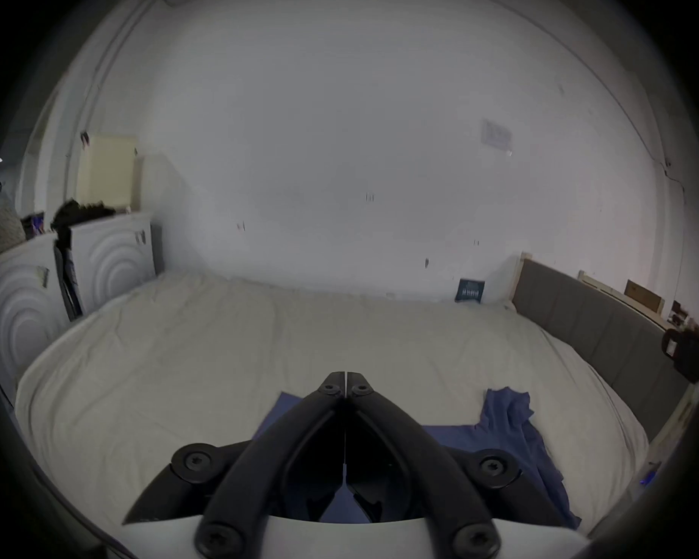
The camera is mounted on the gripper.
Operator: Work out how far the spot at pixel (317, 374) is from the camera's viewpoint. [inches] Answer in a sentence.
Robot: The camera is separated from the spot at pixel (317, 374) by 18.5 inches.
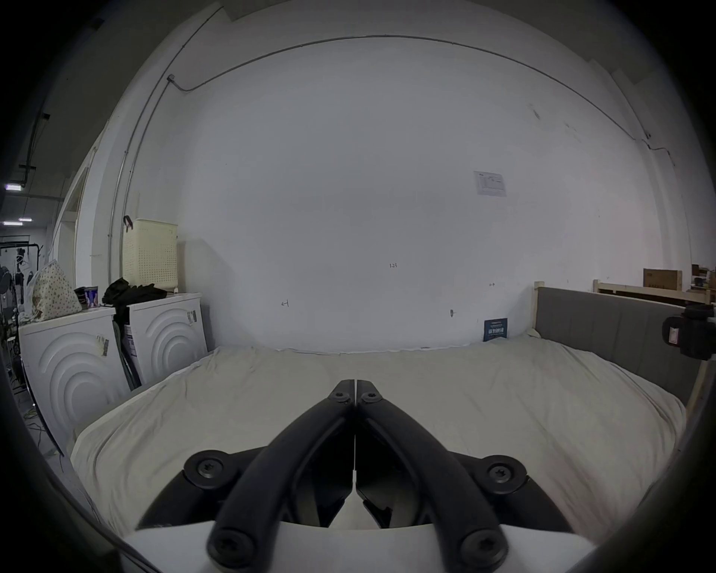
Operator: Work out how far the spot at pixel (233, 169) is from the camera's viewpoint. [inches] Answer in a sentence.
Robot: The camera is separated from the spot at pixel (233, 169) by 46.6 inches.
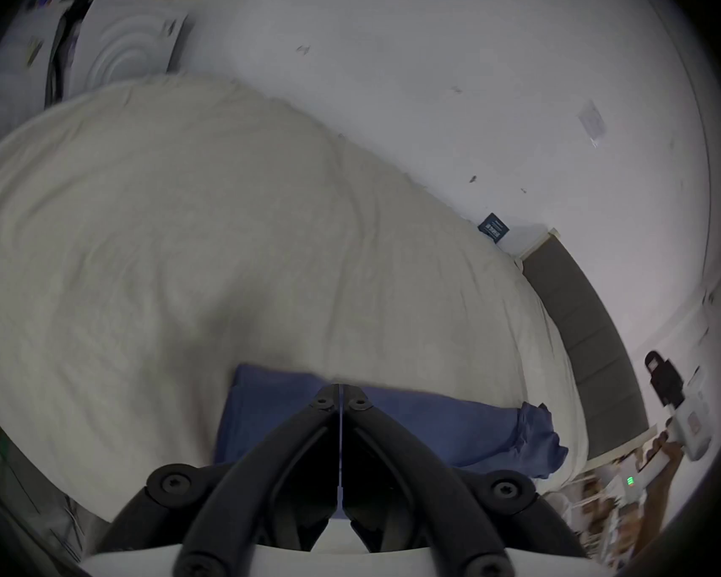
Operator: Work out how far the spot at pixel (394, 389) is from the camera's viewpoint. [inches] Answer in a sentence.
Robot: The camera is separated from the spot at pixel (394, 389) by 10.4 inches.
